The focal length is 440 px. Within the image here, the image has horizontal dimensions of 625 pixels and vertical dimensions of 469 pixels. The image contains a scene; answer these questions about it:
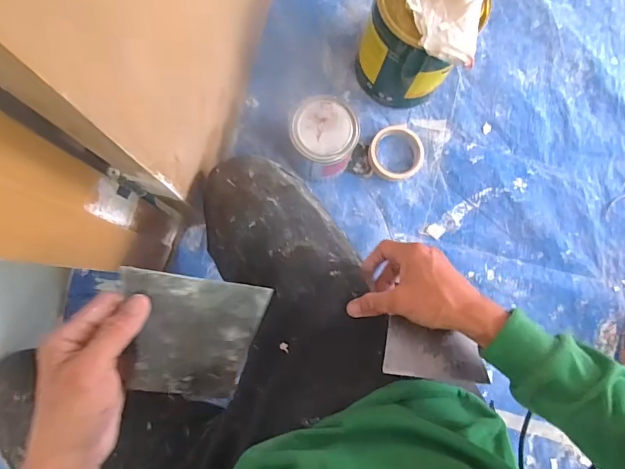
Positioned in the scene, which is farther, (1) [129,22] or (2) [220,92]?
(2) [220,92]

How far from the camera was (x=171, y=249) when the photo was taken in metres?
0.72

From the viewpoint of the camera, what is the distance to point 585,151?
2.639 feet

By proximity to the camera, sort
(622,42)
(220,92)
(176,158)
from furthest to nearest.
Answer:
(622,42) → (220,92) → (176,158)

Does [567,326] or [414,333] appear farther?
[567,326]

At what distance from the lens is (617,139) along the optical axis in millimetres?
810

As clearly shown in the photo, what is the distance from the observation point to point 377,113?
80.0 cm

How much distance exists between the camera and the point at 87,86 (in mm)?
291

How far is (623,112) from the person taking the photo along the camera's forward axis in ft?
2.67

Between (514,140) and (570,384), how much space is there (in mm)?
566

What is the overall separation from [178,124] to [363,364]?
32.1cm

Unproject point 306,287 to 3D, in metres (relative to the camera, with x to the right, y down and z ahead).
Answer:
(-0.007, 0.057, 0.469)

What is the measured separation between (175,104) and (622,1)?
0.90 meters

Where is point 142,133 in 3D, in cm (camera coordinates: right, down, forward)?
(-15.3, -9.0, 39.5)

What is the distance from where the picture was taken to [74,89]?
0.28m

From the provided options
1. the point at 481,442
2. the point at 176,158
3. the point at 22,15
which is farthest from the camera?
the point at 176,158

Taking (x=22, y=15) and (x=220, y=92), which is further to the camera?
(x=220, y=92)

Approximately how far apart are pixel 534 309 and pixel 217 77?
623 mm

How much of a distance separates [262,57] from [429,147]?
0.34 m

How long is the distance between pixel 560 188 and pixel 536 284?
180 millimetres

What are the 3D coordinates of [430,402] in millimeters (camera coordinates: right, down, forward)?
(116, 166, 435)

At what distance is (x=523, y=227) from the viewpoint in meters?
0.78

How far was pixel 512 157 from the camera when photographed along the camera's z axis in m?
0.80
